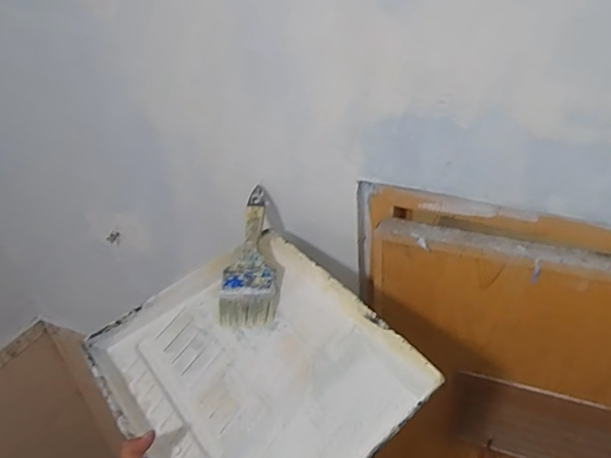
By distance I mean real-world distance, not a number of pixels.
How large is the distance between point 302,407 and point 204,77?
457mm

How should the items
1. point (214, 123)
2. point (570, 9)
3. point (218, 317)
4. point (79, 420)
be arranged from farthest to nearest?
point (79, 420), point (214, 123), point (218, 317), point (570, 9)

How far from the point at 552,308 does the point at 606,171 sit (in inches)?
8.10

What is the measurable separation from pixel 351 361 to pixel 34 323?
1029mm

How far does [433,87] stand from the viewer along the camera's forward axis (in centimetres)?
56.2

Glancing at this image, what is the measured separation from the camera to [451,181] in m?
0.608

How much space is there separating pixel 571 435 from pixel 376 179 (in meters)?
0.528

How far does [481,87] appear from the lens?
1.745 feet

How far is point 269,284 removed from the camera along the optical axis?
674 millimetres

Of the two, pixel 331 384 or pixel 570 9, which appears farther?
pixel 331 384

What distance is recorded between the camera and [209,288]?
27.35 inches

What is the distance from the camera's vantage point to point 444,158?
592 mm

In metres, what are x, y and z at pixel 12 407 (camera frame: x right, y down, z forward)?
(-0.751, 0.460, 1.306)

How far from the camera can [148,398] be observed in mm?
595

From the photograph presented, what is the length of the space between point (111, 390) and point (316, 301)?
0.265 meters

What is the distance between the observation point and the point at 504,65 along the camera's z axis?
509 millimetres

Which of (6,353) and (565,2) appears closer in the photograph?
(565,2)

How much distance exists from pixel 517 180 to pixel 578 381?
338 mm

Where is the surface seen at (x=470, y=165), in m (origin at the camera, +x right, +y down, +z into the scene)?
(0.195, -0.076, 0.582)

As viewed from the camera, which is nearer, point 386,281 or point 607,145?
point 607,145

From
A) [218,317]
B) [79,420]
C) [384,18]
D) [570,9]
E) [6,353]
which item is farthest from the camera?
[79,420]

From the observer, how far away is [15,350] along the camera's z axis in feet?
4.271

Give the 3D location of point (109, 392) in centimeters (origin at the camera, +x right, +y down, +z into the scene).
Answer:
(-22.2, 18.6, 57.2)
